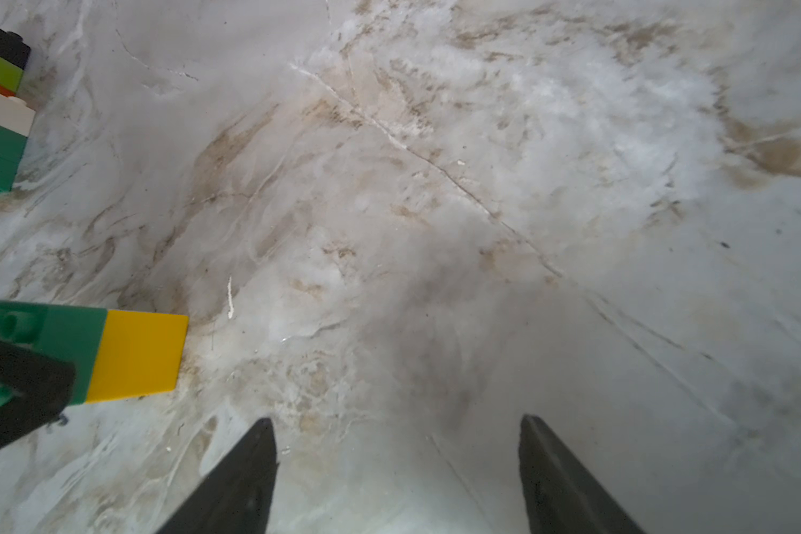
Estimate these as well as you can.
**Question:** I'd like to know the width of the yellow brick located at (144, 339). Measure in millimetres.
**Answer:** 33 millimetres

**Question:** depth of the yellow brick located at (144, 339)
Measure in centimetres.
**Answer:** 15.0 centimetres

